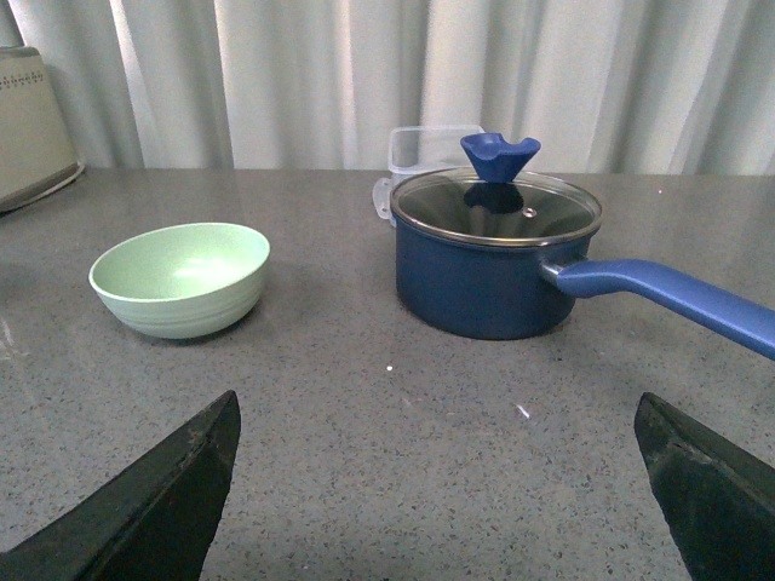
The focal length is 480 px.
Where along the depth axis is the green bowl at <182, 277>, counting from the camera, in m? around 0.436 meters
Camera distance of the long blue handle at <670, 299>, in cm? around 26.3 centimeters
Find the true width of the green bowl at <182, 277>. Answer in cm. around 12.3 centimeters
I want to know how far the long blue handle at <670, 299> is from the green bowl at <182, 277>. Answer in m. around 0.383 meters
